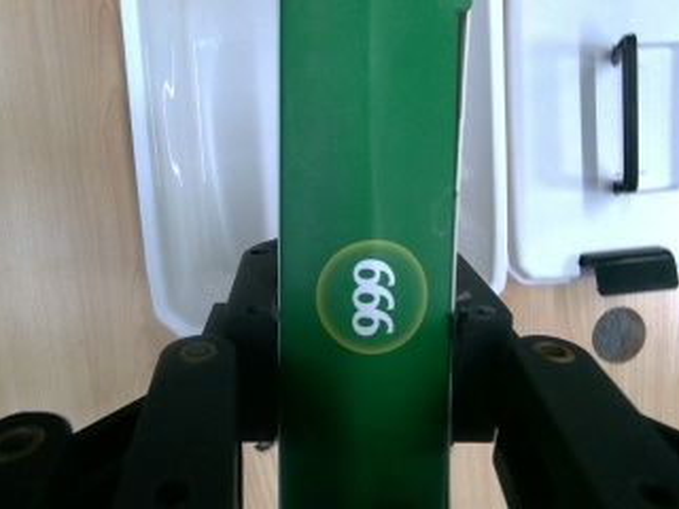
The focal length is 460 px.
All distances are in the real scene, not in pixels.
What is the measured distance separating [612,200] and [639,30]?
123 millimetres

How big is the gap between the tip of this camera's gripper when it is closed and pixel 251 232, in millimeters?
242

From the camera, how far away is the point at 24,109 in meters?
0.31

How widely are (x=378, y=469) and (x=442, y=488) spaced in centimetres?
1.2

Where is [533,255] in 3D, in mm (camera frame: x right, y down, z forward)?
(144, 1, 353)

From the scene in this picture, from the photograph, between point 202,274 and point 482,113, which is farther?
point 202,274

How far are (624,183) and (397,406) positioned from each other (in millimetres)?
318

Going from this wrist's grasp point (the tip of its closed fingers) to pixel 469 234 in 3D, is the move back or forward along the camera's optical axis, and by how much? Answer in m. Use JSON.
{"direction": "forward", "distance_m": 0.150}

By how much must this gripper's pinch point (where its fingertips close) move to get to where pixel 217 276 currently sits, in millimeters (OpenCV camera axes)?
(-94, 10, 231)

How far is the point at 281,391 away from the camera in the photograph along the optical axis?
0.08 metres

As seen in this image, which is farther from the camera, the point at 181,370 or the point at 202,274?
the point at 202,274

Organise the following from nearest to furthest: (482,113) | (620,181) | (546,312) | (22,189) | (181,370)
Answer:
(181,370), (482,113), (22,189), (620,181), (546,312)

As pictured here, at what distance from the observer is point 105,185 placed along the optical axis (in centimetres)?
32.4

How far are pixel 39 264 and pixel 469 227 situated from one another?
0.30 m

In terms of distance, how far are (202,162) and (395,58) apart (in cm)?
28.5

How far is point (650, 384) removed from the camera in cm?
41.4

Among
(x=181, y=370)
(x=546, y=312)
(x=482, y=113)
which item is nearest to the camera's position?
(x=181, y=370)

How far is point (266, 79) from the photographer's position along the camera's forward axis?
1.094 feet

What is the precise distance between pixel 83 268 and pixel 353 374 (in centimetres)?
31.4

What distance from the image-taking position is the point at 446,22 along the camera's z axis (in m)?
0.07

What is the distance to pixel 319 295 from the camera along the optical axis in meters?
0.07

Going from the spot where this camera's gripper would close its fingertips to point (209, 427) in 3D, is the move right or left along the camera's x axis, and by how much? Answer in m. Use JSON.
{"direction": "left", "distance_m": 0.018}

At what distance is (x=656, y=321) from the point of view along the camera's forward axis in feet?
1.34

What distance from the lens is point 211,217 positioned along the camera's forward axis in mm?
337

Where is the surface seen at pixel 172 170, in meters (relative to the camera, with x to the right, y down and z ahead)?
(-0.121, -0.061, 0.327)

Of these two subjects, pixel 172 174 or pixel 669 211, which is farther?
pixel 669 211

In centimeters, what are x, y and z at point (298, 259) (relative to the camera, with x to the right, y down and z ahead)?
(-0.7, 0.1, 7.5)
